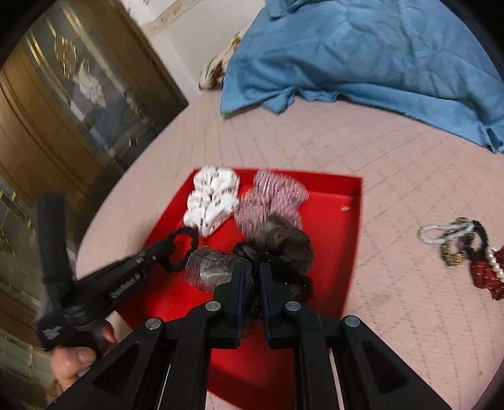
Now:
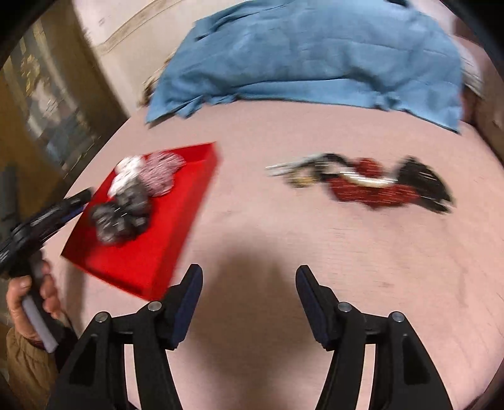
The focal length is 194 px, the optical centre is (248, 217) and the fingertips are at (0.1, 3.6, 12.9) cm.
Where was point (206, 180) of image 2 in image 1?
[356, 235]
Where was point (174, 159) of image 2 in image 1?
[298, 190]
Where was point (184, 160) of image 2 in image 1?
[307, 191]
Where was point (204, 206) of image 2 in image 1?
[351, 278]
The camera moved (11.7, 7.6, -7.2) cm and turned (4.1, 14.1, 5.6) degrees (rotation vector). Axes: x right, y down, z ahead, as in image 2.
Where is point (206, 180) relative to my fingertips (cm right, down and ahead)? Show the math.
Same point in image 1: (356, 235)
Lens distortion: too large to triangulate
Estimated depth ~ 25.6 cm
Right of the camera ~ -5.7 cm
Down from the camera ~ -5.1 cm
From the fingertips = (right, down, depth) - fingertips = (-5.7, -5.1, 25.6) - (0.1, 3.6, 12.9) = (-5.8, -8.7, 12.7) cm
Between the fingers? no
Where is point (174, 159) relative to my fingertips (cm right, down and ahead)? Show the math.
Same point in image 1: (298, 190)
Lens distortion: too large to triangulate
Estimated depth ~ 29.0 cm
Right of the camera ~ -12.1 cm
Down from the camera ~ -9.5 cm
From the fingertips = (right, down, depth) - fingertips = (-12.1, -9.5, 29.0) - (0.1, 3.6, 12.9) = (-12.2, -13.1, 16.1) cm
Between the fingers? no
